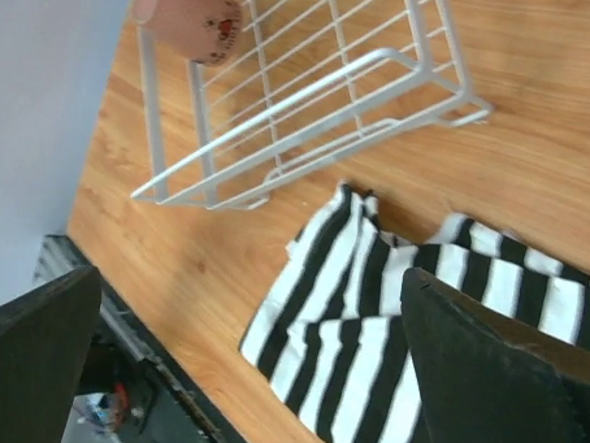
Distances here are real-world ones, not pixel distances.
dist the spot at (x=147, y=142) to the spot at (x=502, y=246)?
479 millimetres.
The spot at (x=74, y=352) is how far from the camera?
128 millimetres.
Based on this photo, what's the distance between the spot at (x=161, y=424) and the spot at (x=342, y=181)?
368 millimetres.
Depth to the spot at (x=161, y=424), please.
584 millimetres.
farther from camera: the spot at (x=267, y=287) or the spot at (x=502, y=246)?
The spot at (x=267, y=287).
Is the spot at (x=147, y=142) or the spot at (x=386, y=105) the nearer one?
The spot at (x=386, y=105).
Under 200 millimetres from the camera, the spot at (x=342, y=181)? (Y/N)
N.
